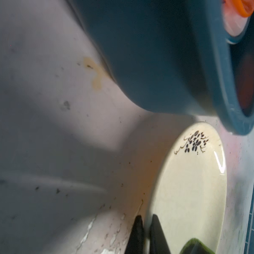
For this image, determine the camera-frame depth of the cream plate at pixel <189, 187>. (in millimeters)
That's 134mm.
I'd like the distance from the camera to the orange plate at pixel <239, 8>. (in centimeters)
9.5cm.
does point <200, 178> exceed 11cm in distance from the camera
yes
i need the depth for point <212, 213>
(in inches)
The camera is 6.0in from point <212, 213>.
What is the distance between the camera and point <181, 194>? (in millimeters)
Its depth is about 125mm.
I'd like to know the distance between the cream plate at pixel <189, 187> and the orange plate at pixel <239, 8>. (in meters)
Best guess: 0.140m.
